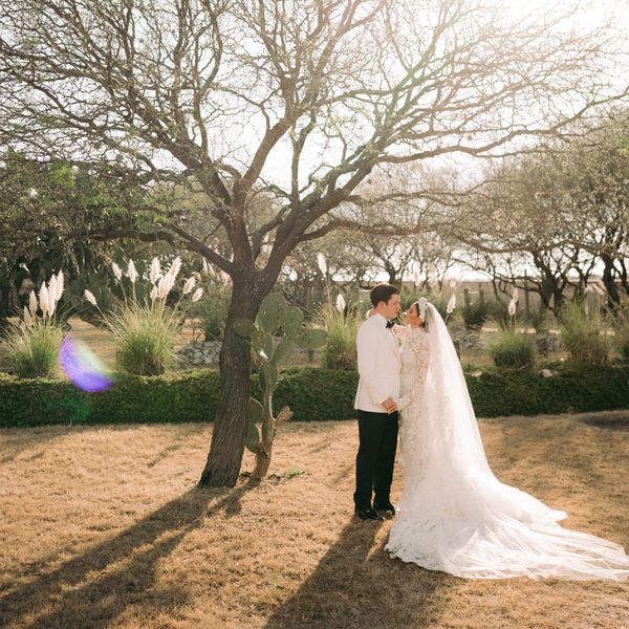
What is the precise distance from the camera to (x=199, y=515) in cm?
569

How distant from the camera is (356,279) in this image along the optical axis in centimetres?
2719

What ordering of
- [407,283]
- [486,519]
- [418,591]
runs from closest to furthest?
[418,591], [486,519], [407,283]

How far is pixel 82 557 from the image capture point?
15.7 ft

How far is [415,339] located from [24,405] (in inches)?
248

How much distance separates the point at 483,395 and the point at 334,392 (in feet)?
7.43

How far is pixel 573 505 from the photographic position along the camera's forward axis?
19.6 feet

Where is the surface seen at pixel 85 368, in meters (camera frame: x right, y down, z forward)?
(-3.40, 0.80, 10.09)

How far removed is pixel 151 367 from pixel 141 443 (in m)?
2.23

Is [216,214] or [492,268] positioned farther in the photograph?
[492,268]

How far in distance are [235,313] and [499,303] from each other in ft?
55.1

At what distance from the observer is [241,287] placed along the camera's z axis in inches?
260

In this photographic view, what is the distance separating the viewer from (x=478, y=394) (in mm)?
10258

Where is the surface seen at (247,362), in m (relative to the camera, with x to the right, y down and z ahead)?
(-0.64, 0.46, 6.56)

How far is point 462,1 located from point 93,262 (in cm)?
1625

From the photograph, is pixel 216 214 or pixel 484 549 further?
pixel 216 214

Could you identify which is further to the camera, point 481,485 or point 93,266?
point 93,266

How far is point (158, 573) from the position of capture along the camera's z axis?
448cm

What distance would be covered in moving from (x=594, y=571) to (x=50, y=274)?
17.9 meters

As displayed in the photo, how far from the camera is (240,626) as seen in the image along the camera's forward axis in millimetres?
3801

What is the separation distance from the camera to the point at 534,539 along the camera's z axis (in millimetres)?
4824

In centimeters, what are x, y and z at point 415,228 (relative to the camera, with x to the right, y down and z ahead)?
(96, -82, 646)

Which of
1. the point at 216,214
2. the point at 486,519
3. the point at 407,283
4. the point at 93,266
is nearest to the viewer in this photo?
the point at 486,519
